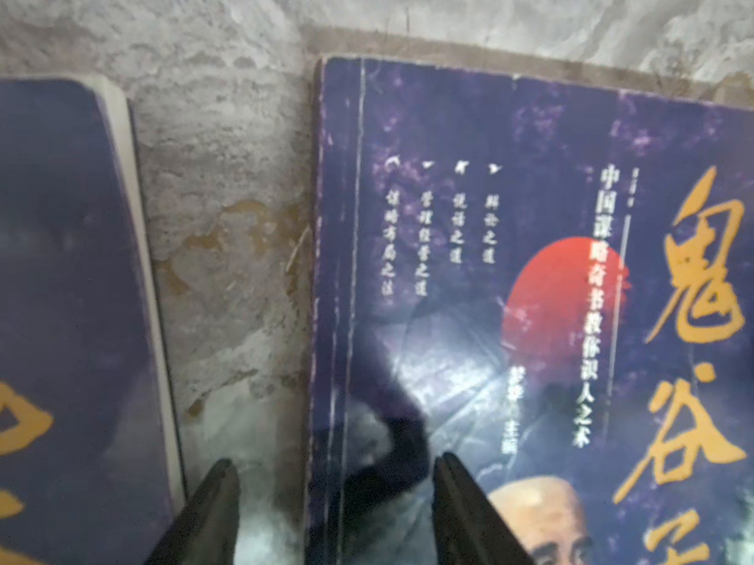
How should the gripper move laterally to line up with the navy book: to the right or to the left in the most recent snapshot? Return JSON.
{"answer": "right"}
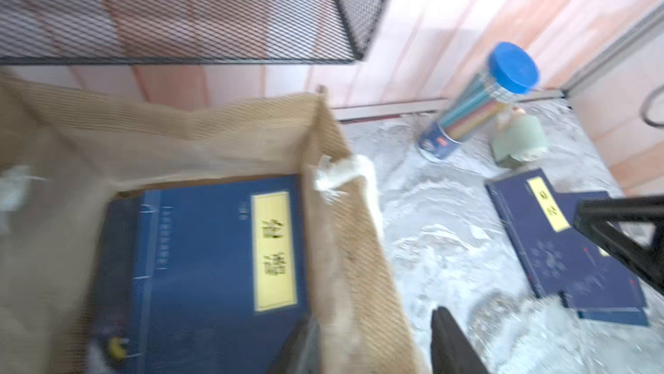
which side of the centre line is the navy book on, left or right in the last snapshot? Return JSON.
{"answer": "left"}
